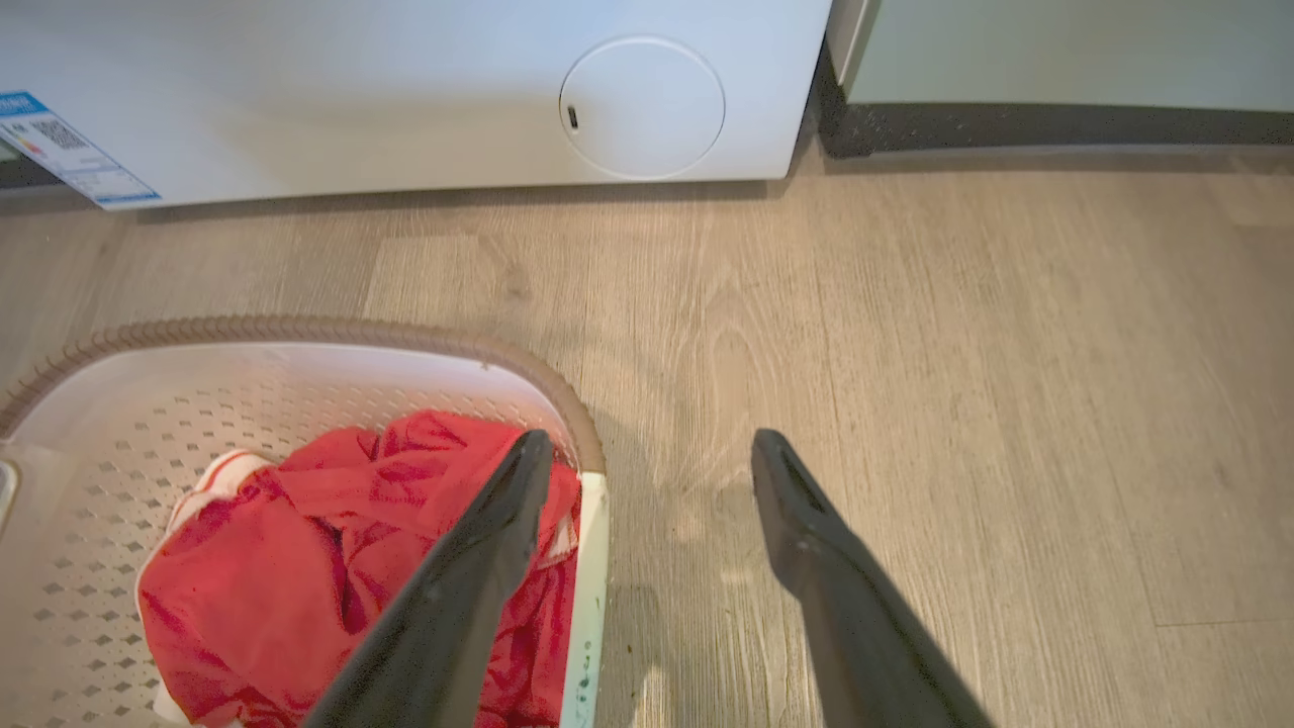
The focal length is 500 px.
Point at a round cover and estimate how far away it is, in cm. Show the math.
Position in the image: (641, 107)
Edge pixels: (560, 106), (724, 106)
Span in pixels = 724 − 560 = 164 px
Physical span ≈ 11.0 cm
Distance from the camera = focal length × physical span / span in pixels = 500 × 11.0 / 164 = 33.5 cm
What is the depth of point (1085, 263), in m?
0.394
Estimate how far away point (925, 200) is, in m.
0.425
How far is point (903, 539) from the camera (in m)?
0.320
